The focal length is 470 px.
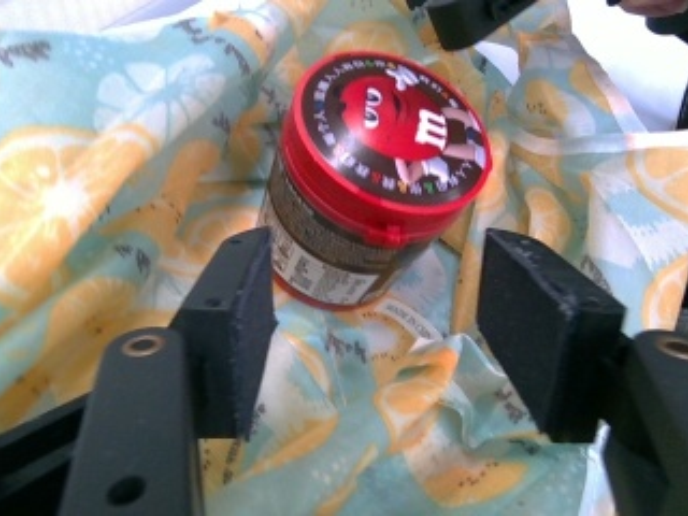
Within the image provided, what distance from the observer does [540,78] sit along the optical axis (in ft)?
0.72

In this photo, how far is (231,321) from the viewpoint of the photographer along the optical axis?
77 mm

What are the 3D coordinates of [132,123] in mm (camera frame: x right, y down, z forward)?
(-62, -39, 134)

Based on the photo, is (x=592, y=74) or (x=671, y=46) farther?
(x=671, y=46)

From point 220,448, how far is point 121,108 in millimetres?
108

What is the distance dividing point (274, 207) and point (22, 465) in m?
0.11

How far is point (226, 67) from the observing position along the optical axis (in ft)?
0.51

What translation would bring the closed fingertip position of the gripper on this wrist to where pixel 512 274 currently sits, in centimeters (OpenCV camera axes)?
(2.7, -0.4, -2.0)

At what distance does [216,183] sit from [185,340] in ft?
0.43

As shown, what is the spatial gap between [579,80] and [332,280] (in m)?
0.15

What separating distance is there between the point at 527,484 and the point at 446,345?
5.4cm

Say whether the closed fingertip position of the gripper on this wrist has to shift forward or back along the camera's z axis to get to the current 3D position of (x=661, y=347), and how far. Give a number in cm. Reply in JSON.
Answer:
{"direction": "back", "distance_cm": 4.3}

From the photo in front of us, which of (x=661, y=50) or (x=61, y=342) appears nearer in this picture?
(x=61, y=342)

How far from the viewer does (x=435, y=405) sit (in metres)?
0.17

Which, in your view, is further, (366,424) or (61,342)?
(366,424)

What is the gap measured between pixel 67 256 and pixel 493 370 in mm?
146

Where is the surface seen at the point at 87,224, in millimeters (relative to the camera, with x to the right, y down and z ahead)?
(-69, -9, 122)

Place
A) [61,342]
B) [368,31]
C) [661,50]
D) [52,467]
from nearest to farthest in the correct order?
[52,467], [61,342], [368,31], [661,50]

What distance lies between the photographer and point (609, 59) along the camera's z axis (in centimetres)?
34.6

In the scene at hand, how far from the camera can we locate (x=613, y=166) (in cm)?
19.2

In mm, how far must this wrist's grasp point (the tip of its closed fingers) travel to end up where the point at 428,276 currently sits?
101

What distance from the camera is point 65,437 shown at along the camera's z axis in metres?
0.07

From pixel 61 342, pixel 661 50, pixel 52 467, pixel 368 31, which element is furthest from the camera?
pixel 661 50

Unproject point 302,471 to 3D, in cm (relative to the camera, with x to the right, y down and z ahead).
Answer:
(-1.4, 6.9, 15.0)

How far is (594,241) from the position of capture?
186 millimetres

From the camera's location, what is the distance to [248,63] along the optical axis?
16.0 centimetres

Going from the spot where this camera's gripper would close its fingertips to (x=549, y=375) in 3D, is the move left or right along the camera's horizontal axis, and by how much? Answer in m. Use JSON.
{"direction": "right", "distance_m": 0.029}
